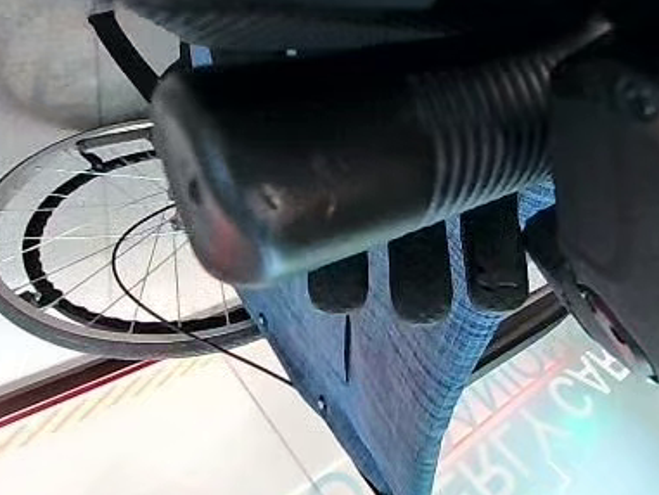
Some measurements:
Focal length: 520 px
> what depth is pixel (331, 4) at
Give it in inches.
Depth: 2.4 inches.
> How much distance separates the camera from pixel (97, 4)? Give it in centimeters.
Approximately 75.2 centimeters.
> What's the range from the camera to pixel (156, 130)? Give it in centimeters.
Depth: 8.0 centimeters.
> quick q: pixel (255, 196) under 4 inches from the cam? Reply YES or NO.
YES
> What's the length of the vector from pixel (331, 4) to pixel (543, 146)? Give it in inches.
It comes to 1.6 inches.
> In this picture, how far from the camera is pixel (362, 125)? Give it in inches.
2.8 inches from the camera.
